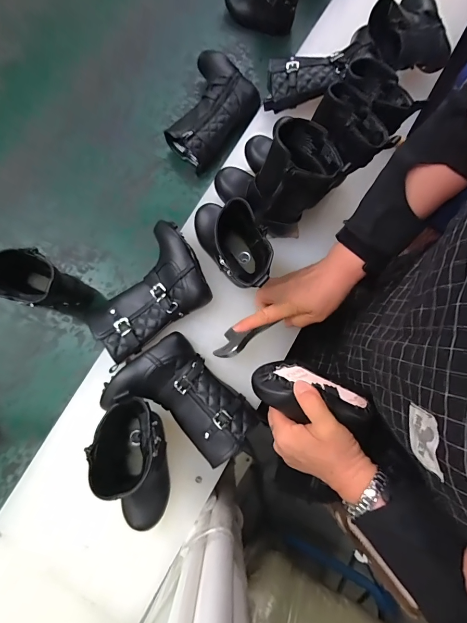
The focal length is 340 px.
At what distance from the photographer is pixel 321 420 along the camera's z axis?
33.0 centimetres

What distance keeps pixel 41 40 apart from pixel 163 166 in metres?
0.396

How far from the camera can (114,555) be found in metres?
0.445

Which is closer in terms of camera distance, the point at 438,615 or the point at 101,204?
the point at 438,615

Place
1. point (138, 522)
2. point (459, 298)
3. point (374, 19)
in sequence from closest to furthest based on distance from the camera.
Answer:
point (459, 298) → point (138, 522) → point (374, 19)

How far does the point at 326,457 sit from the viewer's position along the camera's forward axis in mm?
331

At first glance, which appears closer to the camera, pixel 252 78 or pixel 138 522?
pixel 138 522

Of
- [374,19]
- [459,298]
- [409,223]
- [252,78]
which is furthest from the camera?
[252,78]

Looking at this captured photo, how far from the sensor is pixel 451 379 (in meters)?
0.224

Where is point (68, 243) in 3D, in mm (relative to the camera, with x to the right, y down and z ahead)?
(-291, -120, 581)

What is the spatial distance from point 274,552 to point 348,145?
0.769m

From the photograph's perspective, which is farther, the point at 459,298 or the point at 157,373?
the point at 157,373

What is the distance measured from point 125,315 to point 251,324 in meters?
0.181

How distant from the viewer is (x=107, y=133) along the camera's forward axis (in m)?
0.634

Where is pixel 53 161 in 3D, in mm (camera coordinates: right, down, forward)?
(-342, -286, 622)

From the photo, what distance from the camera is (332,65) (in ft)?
1.757

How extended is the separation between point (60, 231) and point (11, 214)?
0.104m

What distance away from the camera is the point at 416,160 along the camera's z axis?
342mm

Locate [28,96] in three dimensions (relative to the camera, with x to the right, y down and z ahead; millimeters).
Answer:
(-413, -432, 656)

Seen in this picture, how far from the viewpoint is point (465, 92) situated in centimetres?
31.0

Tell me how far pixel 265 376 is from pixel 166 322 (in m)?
0.177

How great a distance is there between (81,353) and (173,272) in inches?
8.57

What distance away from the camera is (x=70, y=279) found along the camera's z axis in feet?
1.671
